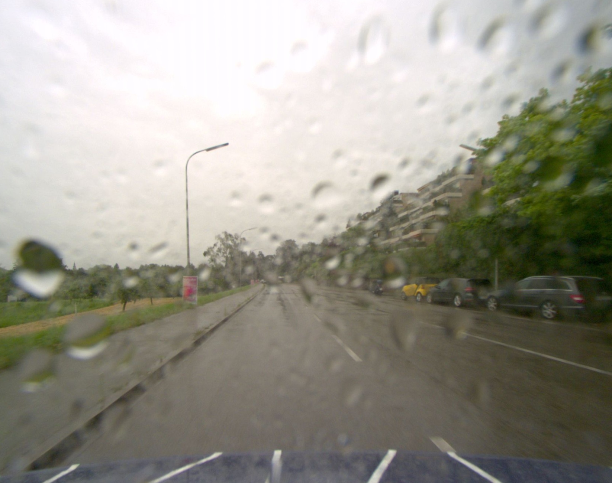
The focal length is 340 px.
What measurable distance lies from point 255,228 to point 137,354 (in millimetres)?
41411

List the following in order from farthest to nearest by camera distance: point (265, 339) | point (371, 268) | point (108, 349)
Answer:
1. point (371, 268)
2. point (265, 339)
3. point (108, 349)

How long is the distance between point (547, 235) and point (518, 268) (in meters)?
2.16

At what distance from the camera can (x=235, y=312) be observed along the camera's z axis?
53.7 ft

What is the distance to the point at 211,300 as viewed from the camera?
2244 centimetres

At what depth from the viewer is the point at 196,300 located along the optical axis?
18.0 metres

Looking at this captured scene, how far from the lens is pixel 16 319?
1362 inches

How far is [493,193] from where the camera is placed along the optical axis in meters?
16.5

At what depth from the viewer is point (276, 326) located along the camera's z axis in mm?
11354

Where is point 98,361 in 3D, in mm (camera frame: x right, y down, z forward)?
(-4120, 2352, 6148)

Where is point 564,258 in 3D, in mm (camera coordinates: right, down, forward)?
(13605, 1052, 19222)

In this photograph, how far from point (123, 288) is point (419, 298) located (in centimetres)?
3094

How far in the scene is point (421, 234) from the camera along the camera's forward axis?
55.0 metres

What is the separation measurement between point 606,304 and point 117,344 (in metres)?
14.1

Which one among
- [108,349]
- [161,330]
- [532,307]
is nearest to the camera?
[108,349]

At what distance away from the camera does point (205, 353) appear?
24.3 feet

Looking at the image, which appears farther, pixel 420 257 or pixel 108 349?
pixel 420 257

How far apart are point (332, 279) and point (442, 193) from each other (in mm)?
22059

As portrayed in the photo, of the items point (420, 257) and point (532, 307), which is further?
point (420, 257)

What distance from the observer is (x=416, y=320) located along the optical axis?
12167 mm

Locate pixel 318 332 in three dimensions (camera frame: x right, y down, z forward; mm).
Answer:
(361, 2770, 10120)

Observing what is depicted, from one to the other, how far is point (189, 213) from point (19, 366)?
544 inches

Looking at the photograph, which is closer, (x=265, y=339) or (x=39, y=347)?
(x=39, y=347)
